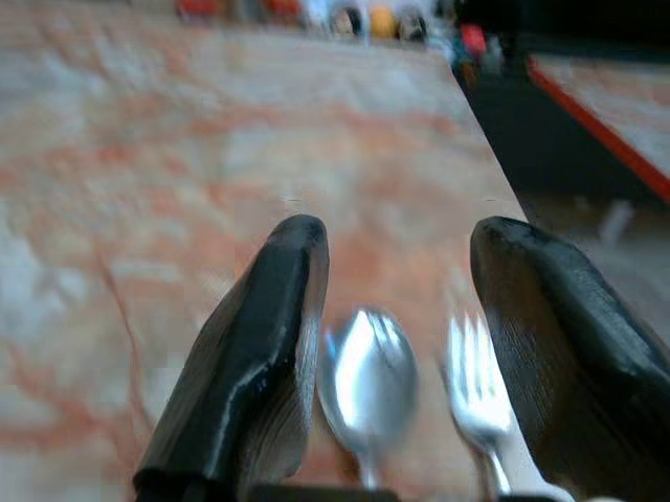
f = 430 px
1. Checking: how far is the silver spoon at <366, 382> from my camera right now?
15.7 cm.
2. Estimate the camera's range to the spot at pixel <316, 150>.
33.9 cm.
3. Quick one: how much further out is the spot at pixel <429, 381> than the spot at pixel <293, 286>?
10.9 cm.
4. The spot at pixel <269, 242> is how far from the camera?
8.1 cm.
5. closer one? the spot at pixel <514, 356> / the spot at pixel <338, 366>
The spot at pixel <514, 356>.
